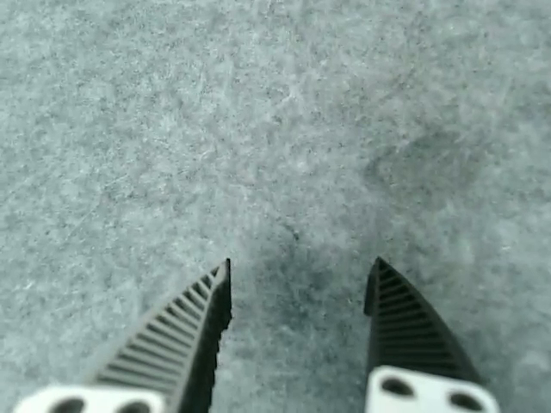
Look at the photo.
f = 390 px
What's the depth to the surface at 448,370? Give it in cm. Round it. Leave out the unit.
8
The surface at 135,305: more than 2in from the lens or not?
yes
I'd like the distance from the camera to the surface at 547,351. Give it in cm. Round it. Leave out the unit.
13
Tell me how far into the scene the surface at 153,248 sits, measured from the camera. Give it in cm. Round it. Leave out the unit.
15
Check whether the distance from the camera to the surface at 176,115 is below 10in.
yes
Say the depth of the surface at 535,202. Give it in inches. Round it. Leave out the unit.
5
